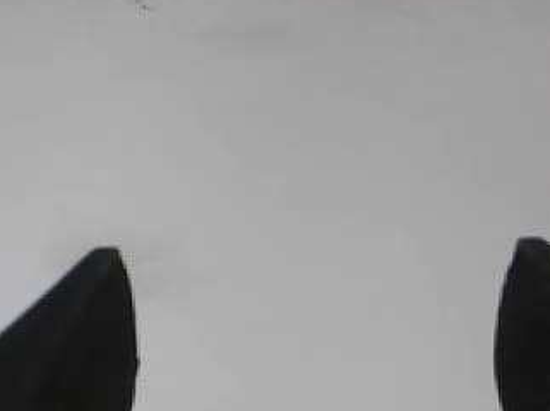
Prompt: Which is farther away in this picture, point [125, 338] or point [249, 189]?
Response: Point [249, 189], by depth.

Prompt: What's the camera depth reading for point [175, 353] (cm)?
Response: Somewhere near 33.9 cm.

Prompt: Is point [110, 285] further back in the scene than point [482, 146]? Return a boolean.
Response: False

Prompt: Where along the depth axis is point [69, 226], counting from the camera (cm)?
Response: It's 36.8 cm away.

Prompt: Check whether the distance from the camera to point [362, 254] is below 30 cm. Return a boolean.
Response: False

